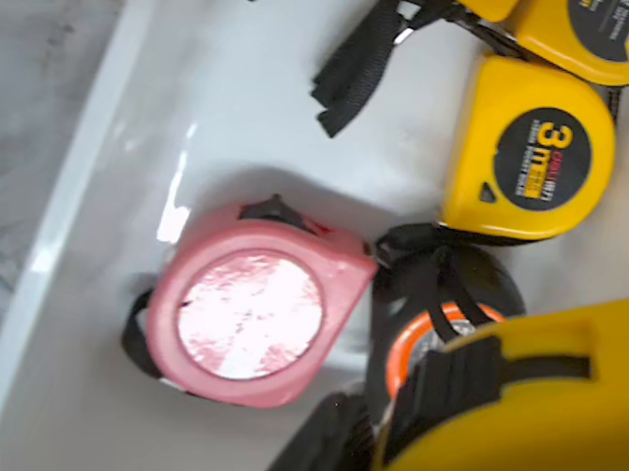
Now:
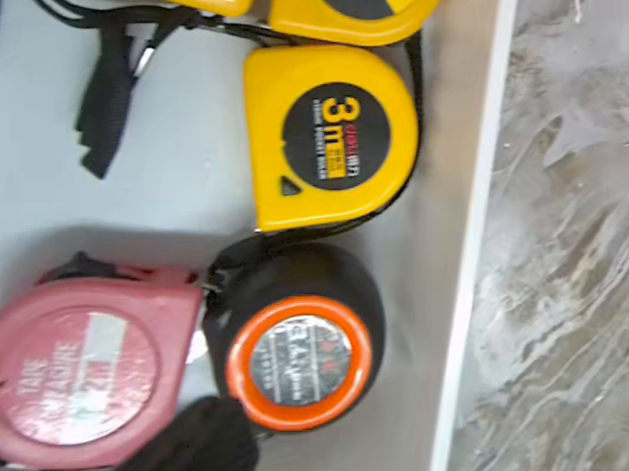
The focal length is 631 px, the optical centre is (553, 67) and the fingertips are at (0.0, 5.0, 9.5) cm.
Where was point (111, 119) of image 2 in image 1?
[360, 85]
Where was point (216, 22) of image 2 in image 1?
[472, 22]
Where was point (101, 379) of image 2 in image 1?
[269, 325]
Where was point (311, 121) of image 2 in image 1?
[526, 138]
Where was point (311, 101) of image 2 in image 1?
[532, 120]
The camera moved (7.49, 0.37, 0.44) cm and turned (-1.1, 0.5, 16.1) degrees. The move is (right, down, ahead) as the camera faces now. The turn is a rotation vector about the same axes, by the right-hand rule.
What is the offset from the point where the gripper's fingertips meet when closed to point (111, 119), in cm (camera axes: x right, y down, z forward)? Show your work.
Match in image 1: (360, 85)
Lens distortion: small
Corrected for the turn = (360, 85) rotated by (1.1, -0.5, -16.1) degrees = (365, 127)
Shift in x = 365 - 111 = 254 px
Pixels from centre = 365 - 553 = -188 px
Depth = (focal length × move right - pixels from centre × move ahead) / shift = (631 × 7.49 - (-188) × 0.44) / 254 = (4726.19 - (-82.72)) / 254 = 4808.91 / 254 = 18.9 cm
Right of the camera ≈ -13.2 cm
Down from the camera ≈ 1.4 cm
Offset = (right, down, depth) - fingertips = (-13.2, 1.4, 18.9) - (0.0, 5.0, 9.5) = (-13.2, -3.6, 9.4) cm
Between the fingers? no
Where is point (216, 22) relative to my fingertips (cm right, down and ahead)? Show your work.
Match in image 1: (472, 22)
Lens distortion: small
Corrected for the turn = (472, 22) rotated by (1.1, -0.5, -16.1) degrees = (455, 35)
Shift in x = 455 - 216 = 239 px
Pixels from centre = 455 - 553 = -98 px
Depth = (focal length × move right - pixels from centre × move ahead) / shift = (631 × 7.49 - (-98) × 0.44) / 239 = (4726.19 - (-43.12)) / 239 = 4769.31 / 239 = 20.0 cm
Right of the camera = (x - centre x) × depth / focal length = (216 - 553) × 20.0 / 631 = -10.7 cm
Down from the camera = (y - centre y) × depth / focal length = (22 - 67) × 20.0 / 631 = -1.4 cm
Offset = (right, down, depth) - fingertips = (-10.7, -1.4, 20.0) - (0.0, 5.0, 9.5) = (-10.7, -6.4, 10.5) cm
Between the fingers? no
